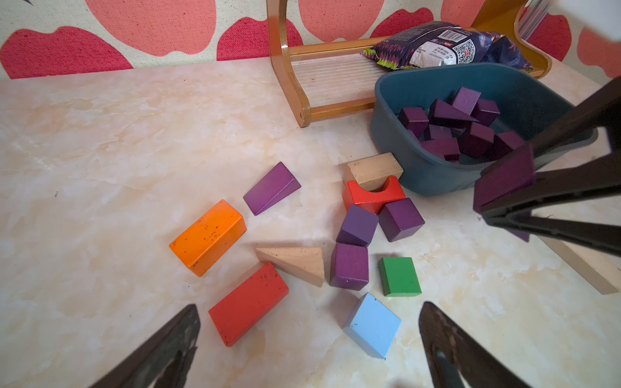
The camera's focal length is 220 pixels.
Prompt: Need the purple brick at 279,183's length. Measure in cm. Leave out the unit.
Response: 5.8

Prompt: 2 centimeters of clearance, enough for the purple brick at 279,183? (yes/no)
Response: no

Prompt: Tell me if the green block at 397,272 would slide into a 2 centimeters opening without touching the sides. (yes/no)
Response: no

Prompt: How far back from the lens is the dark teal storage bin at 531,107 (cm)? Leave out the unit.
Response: 29.5

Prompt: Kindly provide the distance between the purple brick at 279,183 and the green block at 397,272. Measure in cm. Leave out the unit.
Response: 14.4

